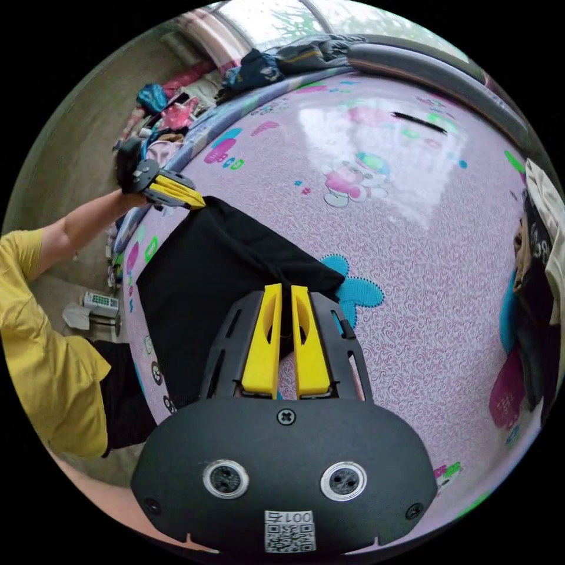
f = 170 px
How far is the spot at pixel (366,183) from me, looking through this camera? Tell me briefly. About 202 millimeters.
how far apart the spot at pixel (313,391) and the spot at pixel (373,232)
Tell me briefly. Estimated: 198 millimeters.
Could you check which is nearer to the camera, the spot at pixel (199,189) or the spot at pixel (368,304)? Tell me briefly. The spot at pixel (368,304) is closest.
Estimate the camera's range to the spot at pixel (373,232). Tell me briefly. Its depth is about 186 millimeters.
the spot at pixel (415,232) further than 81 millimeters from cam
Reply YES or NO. YES
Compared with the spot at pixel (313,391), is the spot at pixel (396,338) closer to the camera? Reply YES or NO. NO
